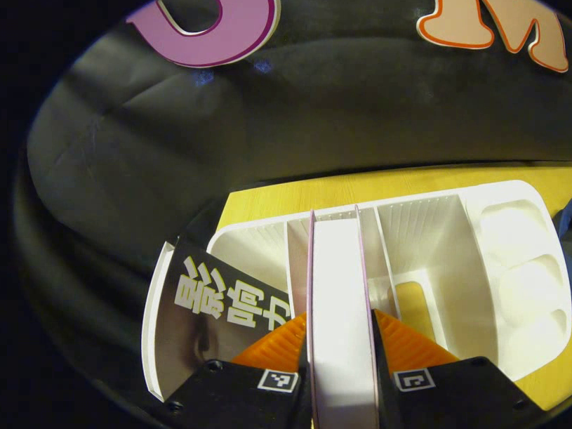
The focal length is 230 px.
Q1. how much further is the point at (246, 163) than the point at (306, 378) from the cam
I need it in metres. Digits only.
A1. 0.346

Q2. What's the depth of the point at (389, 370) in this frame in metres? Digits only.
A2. 0.065

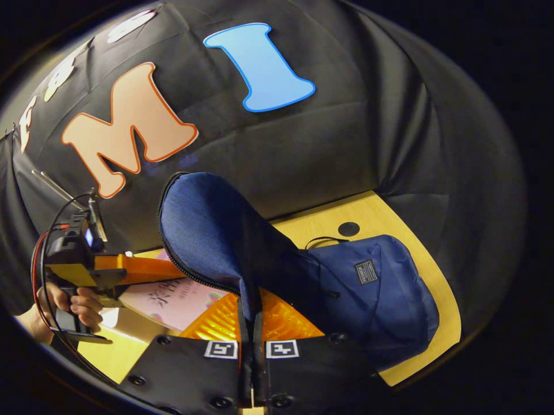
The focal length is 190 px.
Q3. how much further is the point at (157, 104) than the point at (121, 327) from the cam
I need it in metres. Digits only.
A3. 0.110

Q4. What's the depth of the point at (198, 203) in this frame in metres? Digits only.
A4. 0.116

